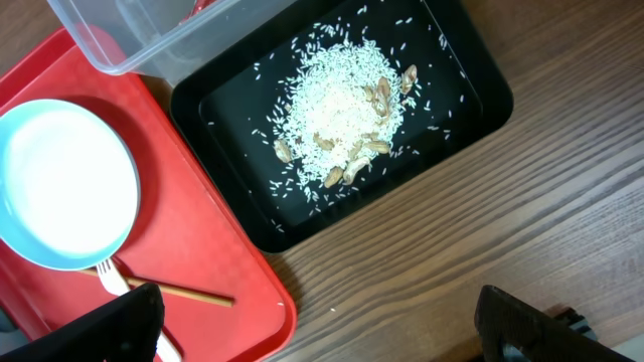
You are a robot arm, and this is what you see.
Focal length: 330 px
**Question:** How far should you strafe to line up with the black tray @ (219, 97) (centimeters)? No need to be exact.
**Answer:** Should be 10 centimetres left.

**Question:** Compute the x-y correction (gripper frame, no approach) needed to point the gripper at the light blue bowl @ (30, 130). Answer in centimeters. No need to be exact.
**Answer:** It's 32 centimetres left and 3 centimetres down in the gripper's frame.

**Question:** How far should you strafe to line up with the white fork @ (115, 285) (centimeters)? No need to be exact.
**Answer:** Should be 23 centimetres left.

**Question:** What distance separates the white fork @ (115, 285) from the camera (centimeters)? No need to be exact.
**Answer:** Approximately 37 centimetres.

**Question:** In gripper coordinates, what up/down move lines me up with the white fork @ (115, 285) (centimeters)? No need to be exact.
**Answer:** For the arm to point straight at the white fork @ (115, 285), its up/down shift in the gripper frame is 19 centimetres down.

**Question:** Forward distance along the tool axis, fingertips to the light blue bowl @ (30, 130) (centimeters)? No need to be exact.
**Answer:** Close to 27 centimetres.

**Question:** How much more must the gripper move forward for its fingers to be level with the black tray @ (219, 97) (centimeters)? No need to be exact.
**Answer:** I'd say 27 centimetres.

